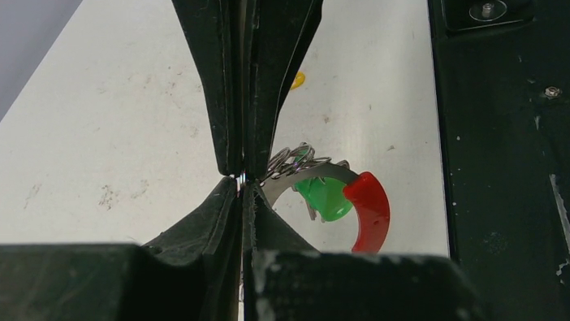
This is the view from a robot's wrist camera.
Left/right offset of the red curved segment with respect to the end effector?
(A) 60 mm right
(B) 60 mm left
A
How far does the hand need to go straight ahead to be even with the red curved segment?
11 mm.
